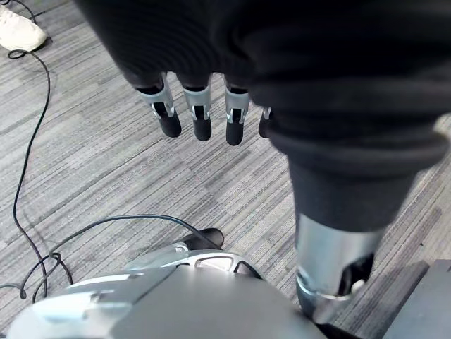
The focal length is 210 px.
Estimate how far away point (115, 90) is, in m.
0.632
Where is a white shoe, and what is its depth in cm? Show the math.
Position in the image: (19, 34)
Opposite edges: (8, 48), (25, 17)
Size in pixels = sqrt((25 - 8)^2 + (48 - 17)^2) = 35 px
True size ≈ 11.3 cm
Depth = focal length * true size / size in pixels = 210 * 11.3 / 35 = 67.8 cm
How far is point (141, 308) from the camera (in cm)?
9.2
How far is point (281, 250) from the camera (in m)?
0.551
